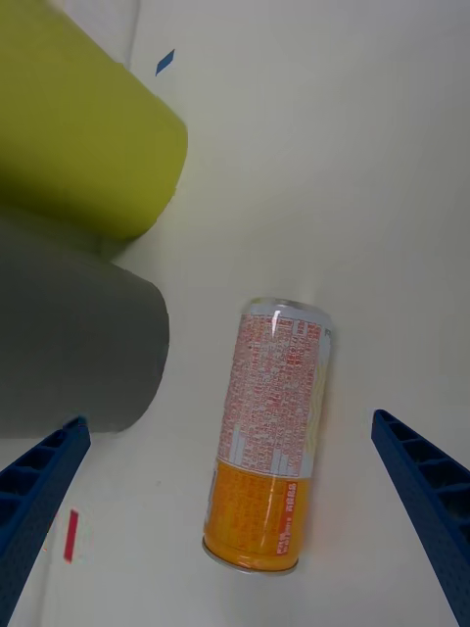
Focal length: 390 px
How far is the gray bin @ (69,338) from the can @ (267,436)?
0.168 metres.
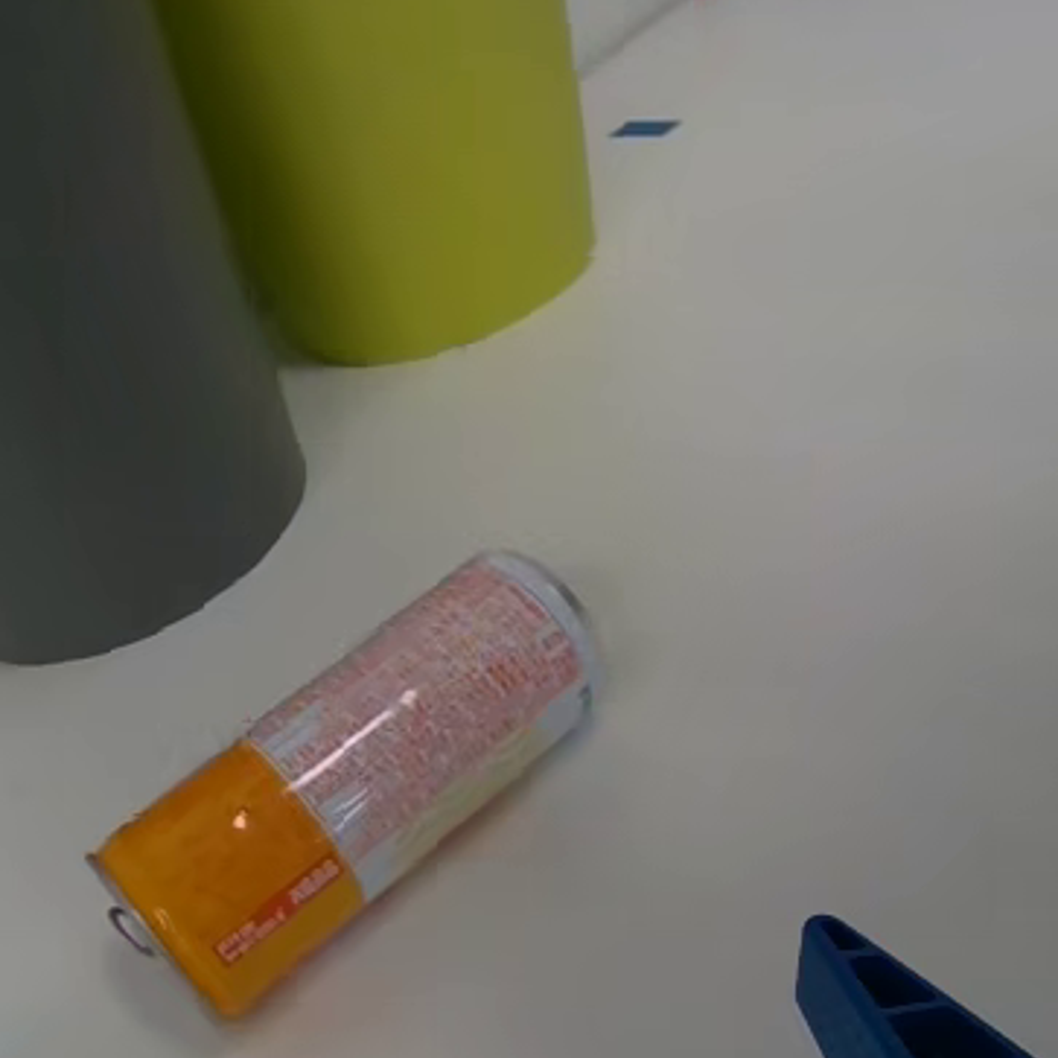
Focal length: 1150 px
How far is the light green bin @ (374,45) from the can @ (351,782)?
0.299 metres.
